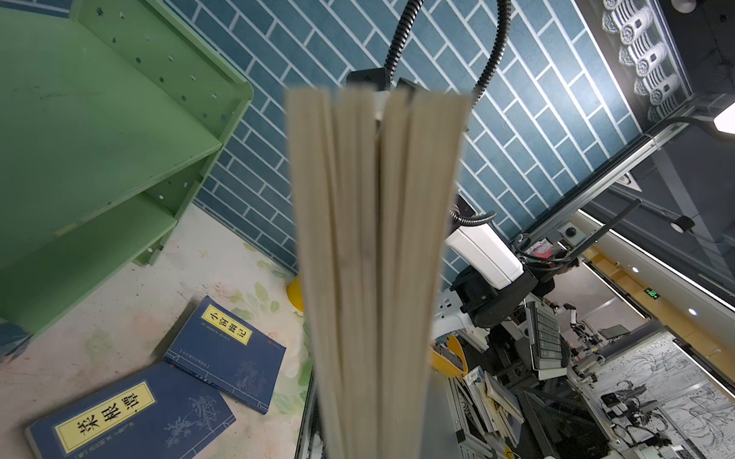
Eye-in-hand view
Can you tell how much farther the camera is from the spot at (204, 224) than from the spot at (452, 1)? ~3.7 inches
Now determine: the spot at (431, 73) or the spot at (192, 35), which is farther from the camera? The spot at (431, 73)
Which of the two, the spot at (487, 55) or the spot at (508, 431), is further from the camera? The spot at (508, 431)
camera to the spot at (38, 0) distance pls ~19.7 inches
